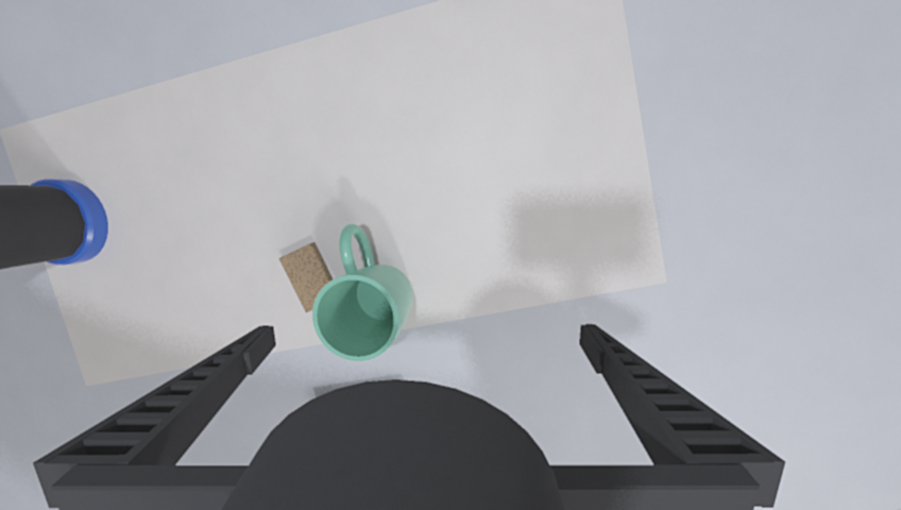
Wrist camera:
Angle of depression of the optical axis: 79 degrees
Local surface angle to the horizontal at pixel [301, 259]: 0 degrees
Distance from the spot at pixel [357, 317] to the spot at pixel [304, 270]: 72 millimeters
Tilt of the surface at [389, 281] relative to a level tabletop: 87 degrees
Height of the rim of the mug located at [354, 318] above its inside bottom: 82 millimeters
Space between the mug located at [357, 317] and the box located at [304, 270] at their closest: 12 millimeters
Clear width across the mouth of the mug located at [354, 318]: 65 millimeters
